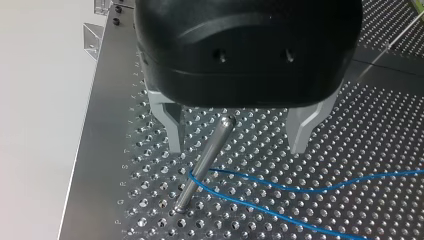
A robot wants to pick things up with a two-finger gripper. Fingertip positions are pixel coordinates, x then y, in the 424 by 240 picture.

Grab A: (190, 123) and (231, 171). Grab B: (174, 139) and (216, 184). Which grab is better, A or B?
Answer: A

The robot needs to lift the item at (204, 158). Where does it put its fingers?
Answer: [[201, 144], [229, 142]]

